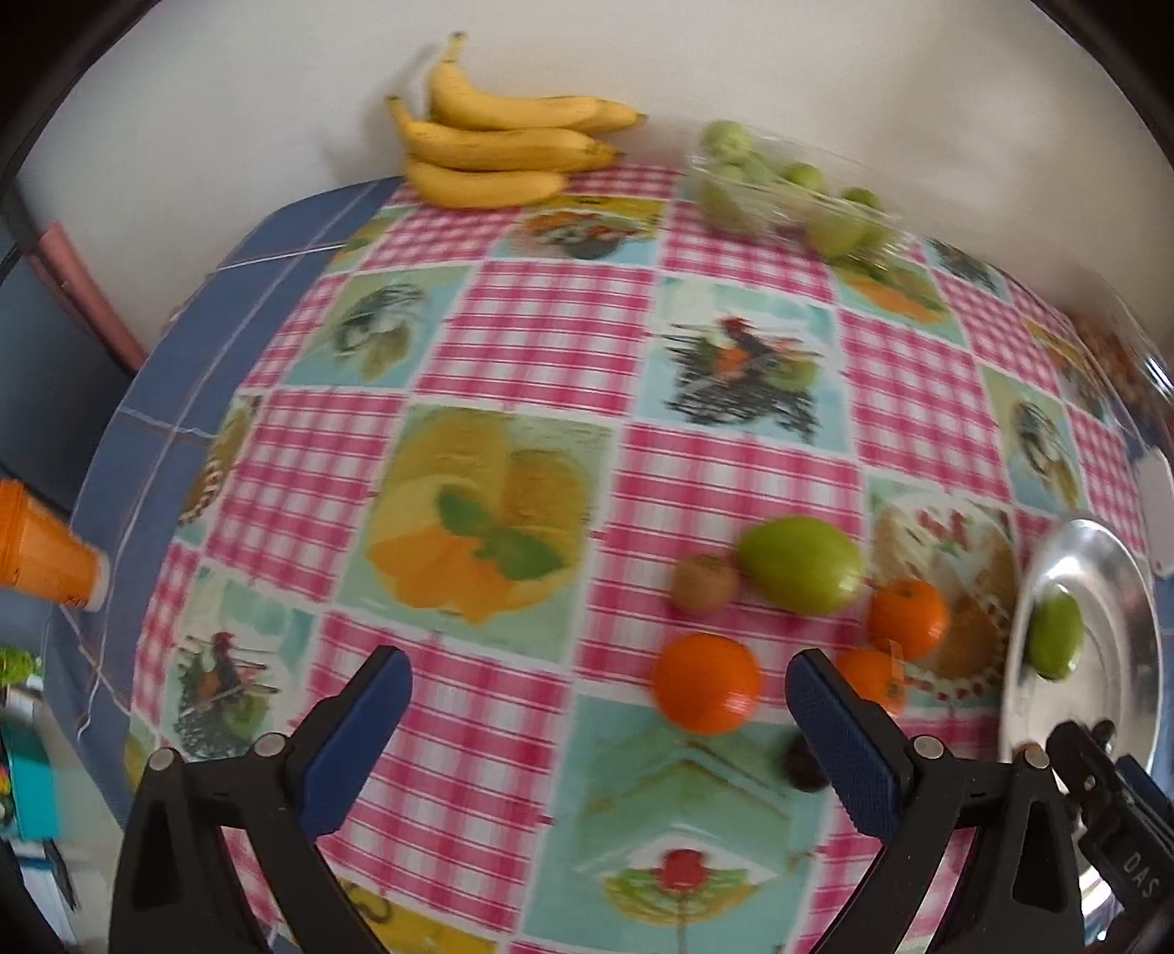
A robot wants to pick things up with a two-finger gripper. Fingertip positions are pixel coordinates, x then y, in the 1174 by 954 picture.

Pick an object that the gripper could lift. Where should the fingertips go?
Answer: [[687, 613], [706, 757]]

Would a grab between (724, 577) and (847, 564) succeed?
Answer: No

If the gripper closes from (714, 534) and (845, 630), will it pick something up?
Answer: Yes

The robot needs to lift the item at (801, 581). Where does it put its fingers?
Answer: [[765, 643], [805, 508]]

